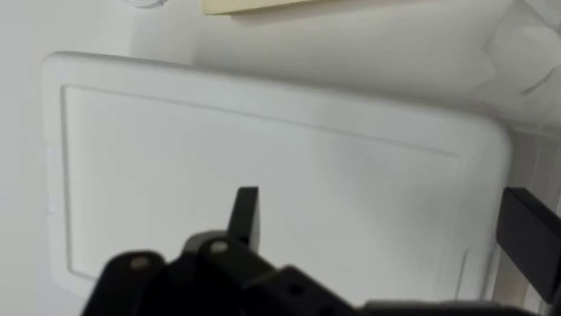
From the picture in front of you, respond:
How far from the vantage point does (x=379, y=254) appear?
0.854ft

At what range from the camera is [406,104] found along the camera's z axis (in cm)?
23.6

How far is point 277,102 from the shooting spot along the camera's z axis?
10.45 inches

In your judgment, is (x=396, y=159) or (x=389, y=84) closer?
(x=396, y=159)

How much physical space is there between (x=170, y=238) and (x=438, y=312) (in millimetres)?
258

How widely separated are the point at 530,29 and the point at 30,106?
1.631 ft

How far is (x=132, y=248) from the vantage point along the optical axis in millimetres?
342

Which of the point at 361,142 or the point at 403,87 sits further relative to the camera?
the point at 403,87

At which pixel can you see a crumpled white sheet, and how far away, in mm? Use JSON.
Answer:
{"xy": [535, 55], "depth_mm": 267}

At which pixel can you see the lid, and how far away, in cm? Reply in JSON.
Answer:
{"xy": [278, 170], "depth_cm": 27.7}

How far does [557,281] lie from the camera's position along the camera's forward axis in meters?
0.126

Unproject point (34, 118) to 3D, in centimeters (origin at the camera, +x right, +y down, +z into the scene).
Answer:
(-27.7, -4.5, 51.1)

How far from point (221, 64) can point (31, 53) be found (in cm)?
23.7

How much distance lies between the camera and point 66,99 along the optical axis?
0.335m

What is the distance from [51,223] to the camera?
1.215 ft

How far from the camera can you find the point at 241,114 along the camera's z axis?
0.278 metres

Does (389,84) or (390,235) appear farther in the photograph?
(389,84)

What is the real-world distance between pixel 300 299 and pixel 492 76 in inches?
11.18

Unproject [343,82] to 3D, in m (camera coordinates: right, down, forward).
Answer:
(0.052, -0.062, 0.364)
